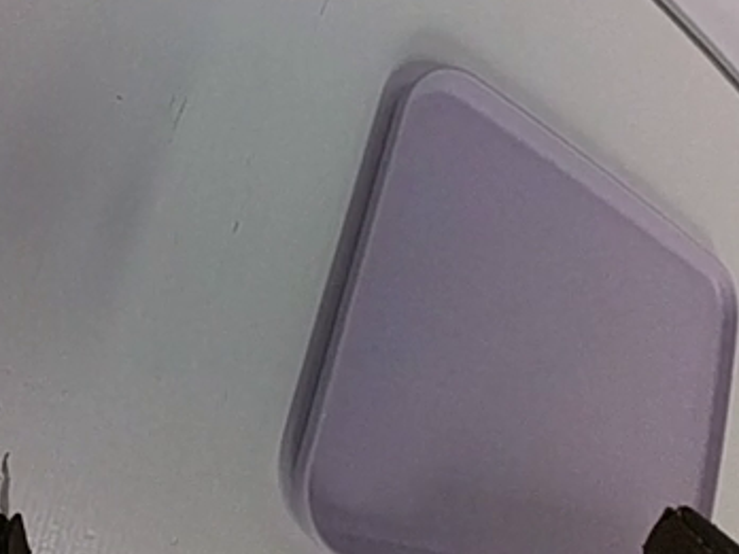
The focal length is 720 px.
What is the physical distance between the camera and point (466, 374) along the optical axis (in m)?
0.320

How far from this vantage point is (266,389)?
0.864 ft

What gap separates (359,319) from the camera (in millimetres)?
289

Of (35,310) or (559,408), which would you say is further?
(559,408)

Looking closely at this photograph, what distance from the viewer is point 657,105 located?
0.448 metres

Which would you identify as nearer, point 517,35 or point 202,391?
point 202,391

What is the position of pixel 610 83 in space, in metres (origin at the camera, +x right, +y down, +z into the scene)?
(0.150, -0.116, 0.418)

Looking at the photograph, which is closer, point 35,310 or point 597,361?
point 35,310

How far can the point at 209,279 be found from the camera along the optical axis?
25.5 cm

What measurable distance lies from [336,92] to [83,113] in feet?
0.358

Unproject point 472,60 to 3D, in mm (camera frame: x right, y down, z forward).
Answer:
(52, -107, 347)

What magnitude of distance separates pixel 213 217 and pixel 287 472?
99mm

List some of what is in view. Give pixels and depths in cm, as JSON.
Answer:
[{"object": "lavender tray", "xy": [529, 357], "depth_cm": 34.5}]

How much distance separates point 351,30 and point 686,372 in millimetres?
299

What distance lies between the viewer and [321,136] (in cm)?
29.0

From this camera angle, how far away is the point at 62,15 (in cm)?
22.9

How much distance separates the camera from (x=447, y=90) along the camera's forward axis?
0.330 metres

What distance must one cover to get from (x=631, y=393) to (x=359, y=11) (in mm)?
256
